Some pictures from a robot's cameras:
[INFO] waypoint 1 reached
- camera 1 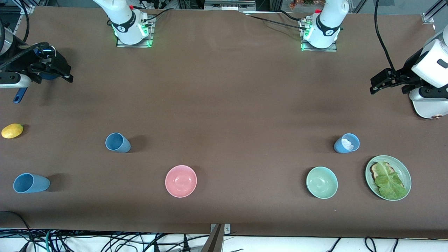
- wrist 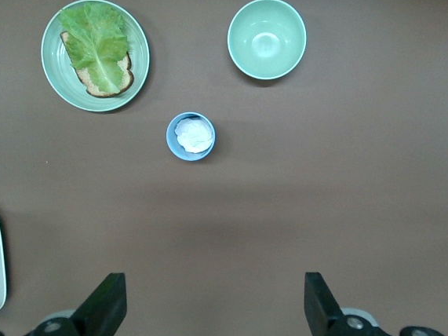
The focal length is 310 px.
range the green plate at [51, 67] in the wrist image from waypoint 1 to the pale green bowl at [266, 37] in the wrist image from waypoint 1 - 40.3 cm.
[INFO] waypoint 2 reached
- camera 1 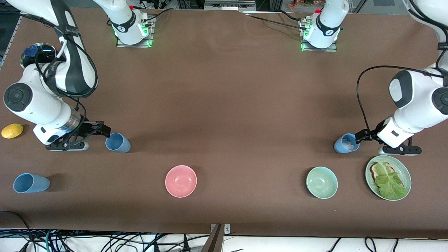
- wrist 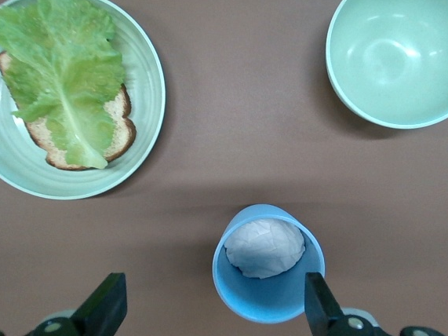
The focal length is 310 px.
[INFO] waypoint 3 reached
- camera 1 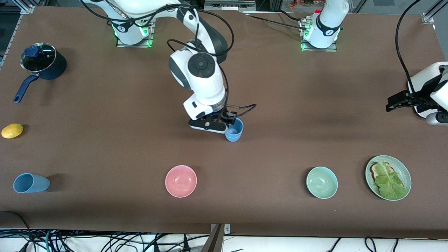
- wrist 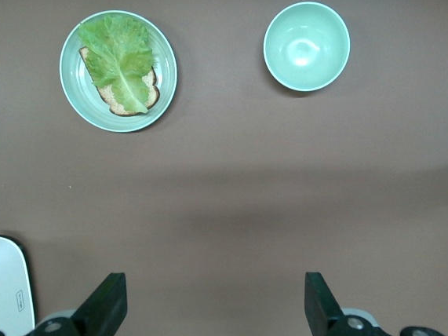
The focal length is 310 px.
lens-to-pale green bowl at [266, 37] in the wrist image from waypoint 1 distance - 55.1 cm.
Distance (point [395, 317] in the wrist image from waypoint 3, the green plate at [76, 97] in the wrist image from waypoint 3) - 73.4 cm.
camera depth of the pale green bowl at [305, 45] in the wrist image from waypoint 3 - 50.4 cm.
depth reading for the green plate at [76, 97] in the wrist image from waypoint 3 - 53.2 cm.
